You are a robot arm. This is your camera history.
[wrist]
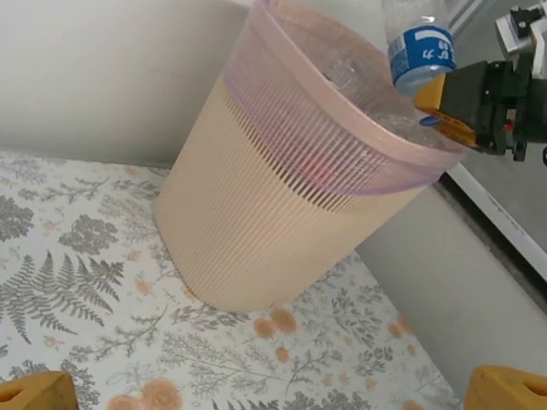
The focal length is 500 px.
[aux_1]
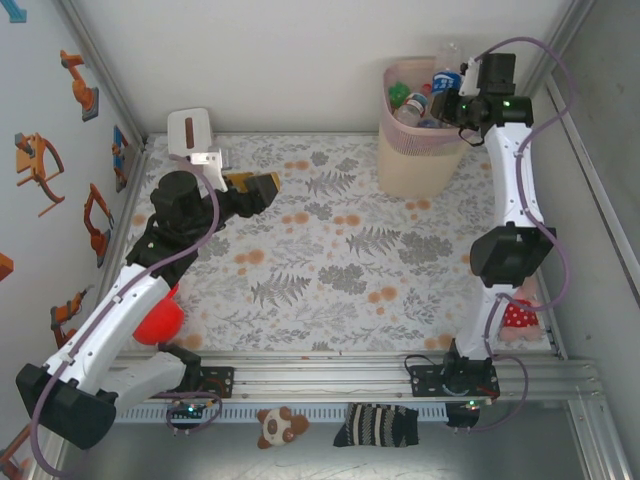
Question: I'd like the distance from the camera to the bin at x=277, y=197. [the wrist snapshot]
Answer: Roughly 18.6 inches

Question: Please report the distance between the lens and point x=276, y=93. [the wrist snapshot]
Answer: Roughly 17.9 inches

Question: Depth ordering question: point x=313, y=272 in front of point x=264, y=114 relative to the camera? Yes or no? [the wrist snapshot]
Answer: No

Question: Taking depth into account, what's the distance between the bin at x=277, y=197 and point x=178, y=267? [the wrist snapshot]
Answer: Roughly 7.3 inches

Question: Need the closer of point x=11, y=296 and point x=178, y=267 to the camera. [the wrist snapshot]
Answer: Point x=11, y=296

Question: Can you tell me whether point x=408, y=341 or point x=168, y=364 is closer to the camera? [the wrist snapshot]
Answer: Point x=168, y=364

